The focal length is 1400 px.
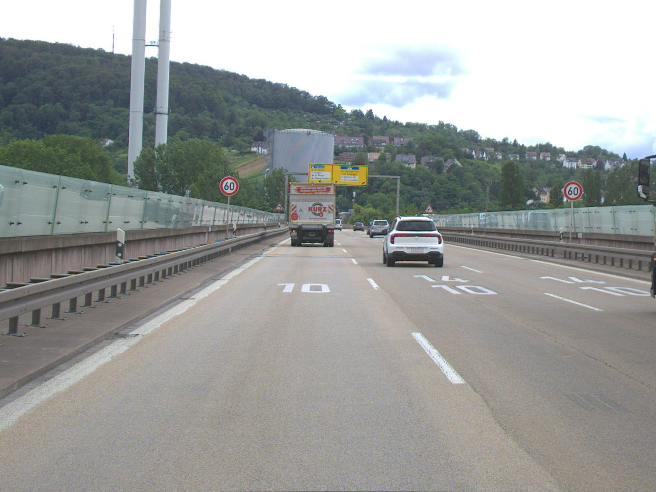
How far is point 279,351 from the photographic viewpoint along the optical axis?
1651 centimetres

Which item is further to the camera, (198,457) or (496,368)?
(496,368)

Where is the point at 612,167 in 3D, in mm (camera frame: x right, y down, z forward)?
(10965, -3016, 54172)

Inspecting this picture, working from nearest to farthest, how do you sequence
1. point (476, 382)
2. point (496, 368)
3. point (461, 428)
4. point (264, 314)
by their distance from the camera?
point (461, 428), point (476, 382), point (496, 368), point (264, 314)

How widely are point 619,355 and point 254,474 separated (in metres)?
8.77

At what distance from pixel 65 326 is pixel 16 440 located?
853 cm

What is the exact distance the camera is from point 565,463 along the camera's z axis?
8.92 meters

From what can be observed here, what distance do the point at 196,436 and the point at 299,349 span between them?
678cm

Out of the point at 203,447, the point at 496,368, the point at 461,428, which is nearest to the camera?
the point at 203,447

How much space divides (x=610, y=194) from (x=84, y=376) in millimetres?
42719

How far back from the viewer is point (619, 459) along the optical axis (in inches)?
361

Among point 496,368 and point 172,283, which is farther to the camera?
point 172,283

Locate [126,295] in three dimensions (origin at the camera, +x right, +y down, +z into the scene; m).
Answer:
(-3.50, 0.86, 24.41)

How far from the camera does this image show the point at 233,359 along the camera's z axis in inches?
608

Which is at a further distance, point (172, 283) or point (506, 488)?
point (172, 283)

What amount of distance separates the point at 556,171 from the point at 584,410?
43.7 metres

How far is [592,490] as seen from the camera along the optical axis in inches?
320

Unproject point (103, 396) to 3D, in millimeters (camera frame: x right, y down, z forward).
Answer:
(-1929, 1286, 12108)

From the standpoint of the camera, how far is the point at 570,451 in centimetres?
944

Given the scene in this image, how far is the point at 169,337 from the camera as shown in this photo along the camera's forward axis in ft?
60.2

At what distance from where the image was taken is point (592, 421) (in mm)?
10941

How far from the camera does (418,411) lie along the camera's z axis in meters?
11.4

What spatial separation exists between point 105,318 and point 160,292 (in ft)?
25.2
